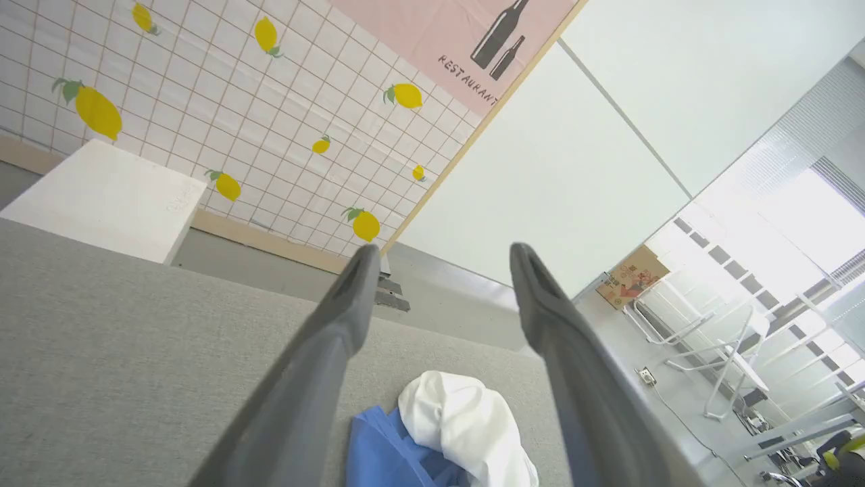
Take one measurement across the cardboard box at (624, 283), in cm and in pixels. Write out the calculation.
Physical size ≈ 47.6 cm
Edge pixels: (606, 299), (656, 258)
Apparent size = √((656 − 606)² + (299 − 258)²) = 65 px
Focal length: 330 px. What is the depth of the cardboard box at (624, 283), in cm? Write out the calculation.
Depth = focal length × physical size / apparent size = 330 × 47.6 / 65 = 241.7 cm
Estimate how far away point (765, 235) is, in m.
2.390
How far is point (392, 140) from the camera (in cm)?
74.1
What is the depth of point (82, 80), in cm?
54.1
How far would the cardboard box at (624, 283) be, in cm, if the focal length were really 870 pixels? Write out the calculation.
Depth = focal length × physical size / apparent size = 870 × 47.6 / 65 = 637.1 cm
